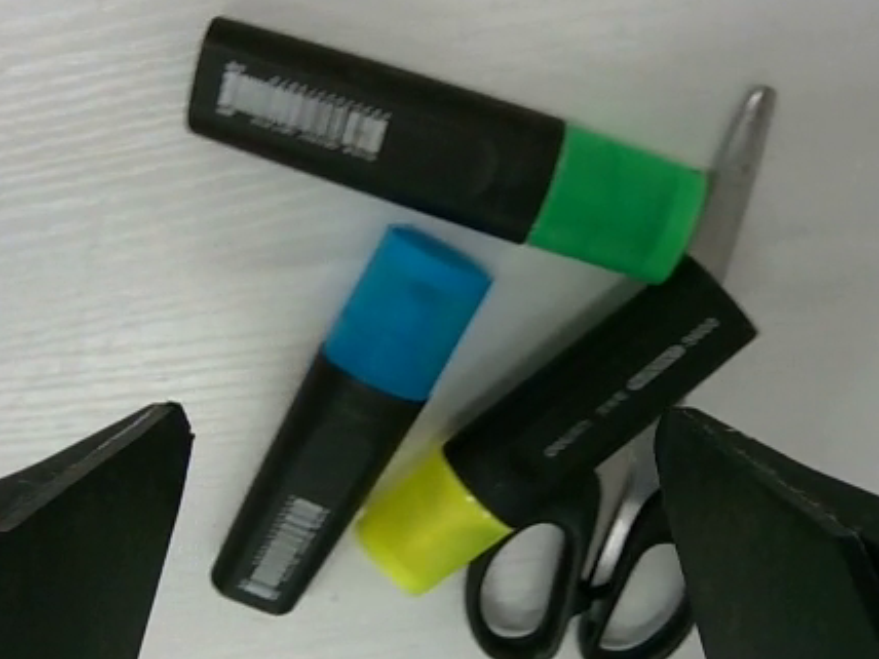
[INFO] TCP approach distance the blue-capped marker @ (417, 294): 35 mm
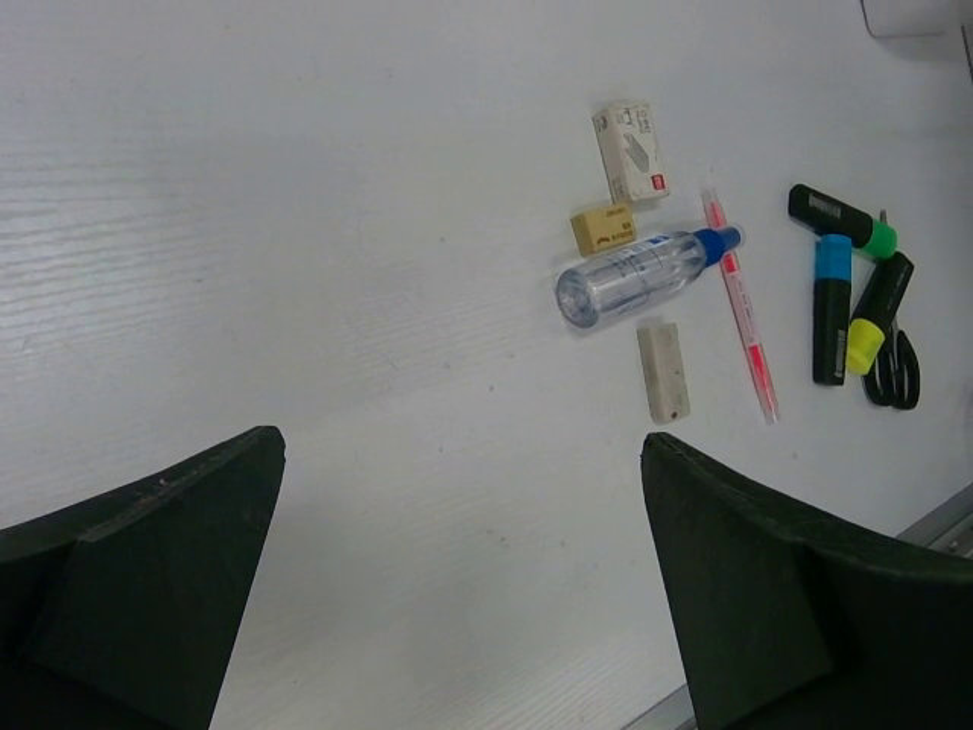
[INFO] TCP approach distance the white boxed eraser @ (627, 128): 230 mm
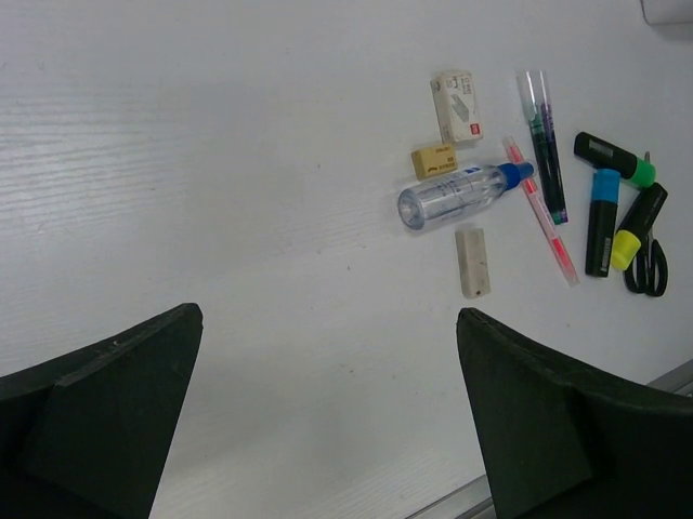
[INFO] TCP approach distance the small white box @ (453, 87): 237 mm
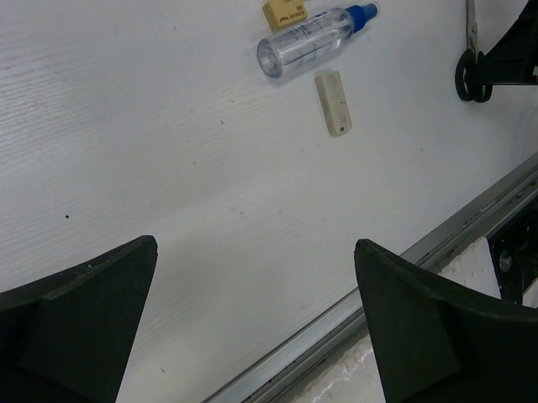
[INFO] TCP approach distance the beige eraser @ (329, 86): 186 mm
